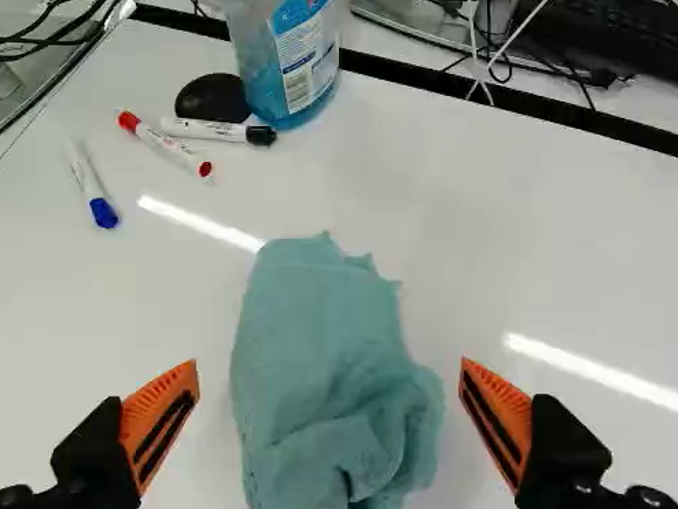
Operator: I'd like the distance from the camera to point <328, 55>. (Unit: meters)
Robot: 0.338 meters
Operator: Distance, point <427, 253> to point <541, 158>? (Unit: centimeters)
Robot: 16.6 centimeters
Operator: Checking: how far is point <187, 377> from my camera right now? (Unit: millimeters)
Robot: 159 millimeters
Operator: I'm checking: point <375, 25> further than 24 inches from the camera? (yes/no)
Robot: no
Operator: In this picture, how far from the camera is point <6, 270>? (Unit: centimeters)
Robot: 27.7 centimeters
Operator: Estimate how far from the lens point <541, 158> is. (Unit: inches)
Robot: 14.0 inches
